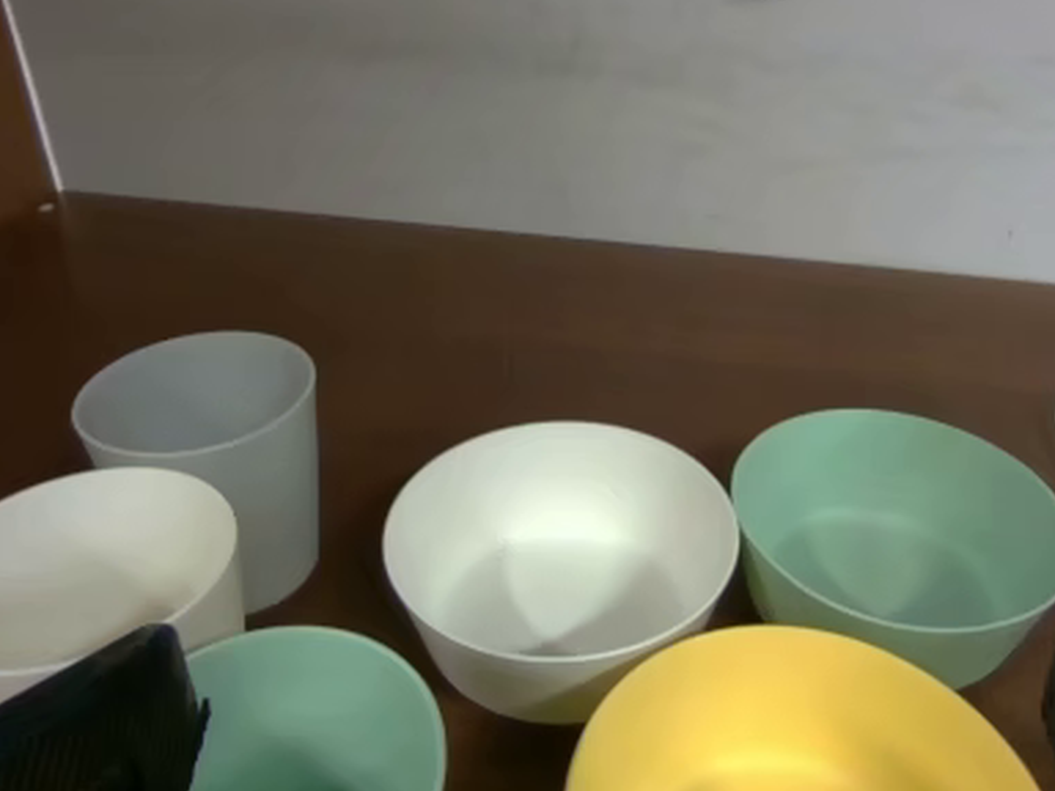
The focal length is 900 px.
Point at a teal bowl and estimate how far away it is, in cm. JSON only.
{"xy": [913, 553], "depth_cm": 36.1}
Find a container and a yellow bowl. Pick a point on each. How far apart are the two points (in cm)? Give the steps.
Container: at (559, 528), depth ≈ 35.6 cm
Yellow bowl: at (773, 737), depth ≈ 26.6 cm
Offset in the image plane ≈ 8.5 cm
Depth offset = 35.6 - 26.6 = 9.0 cm
Total distance = √(offset in the image plane² + depth offset²) = √(8.5² + 9.0²) = 12.4 cm
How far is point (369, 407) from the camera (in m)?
0.446
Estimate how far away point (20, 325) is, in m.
0.503
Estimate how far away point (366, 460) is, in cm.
40.8
